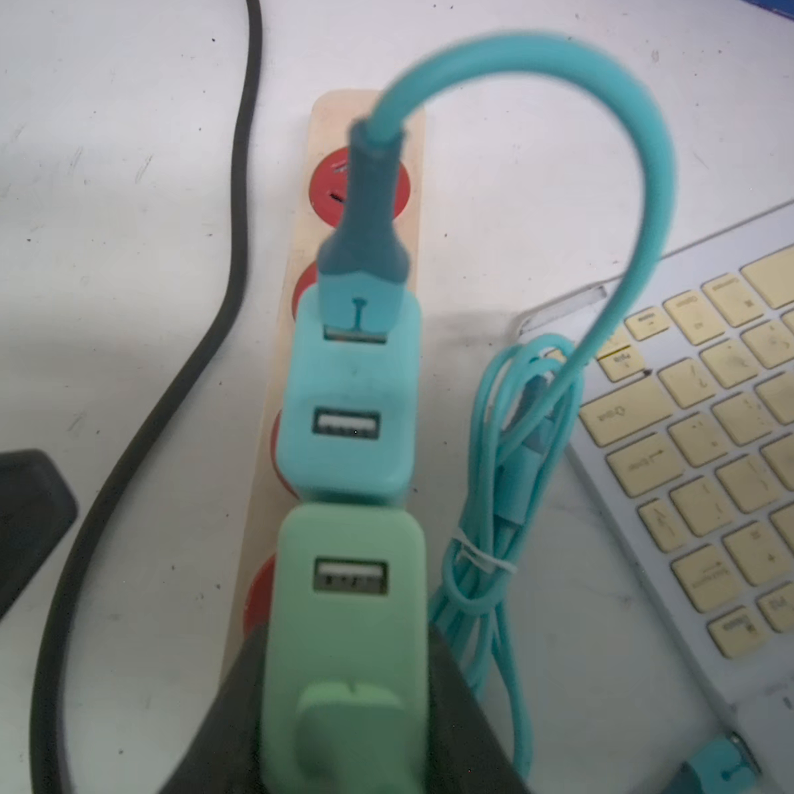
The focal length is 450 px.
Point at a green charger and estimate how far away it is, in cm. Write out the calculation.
Position in the image: (345, 670)
Endpoints: (267, 647), (427, 652)
Size in the image = √((427 − 267)² + (652 − 647)²) = 160 px
Physical size ≈ 2.6 cm
Distance = focal length × physical size ÷ size in the image = 450 × 2.6 ÷ 160 = 7.3 cm
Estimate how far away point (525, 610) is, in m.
0.141
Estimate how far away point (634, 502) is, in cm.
14.8
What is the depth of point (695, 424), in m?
0.154
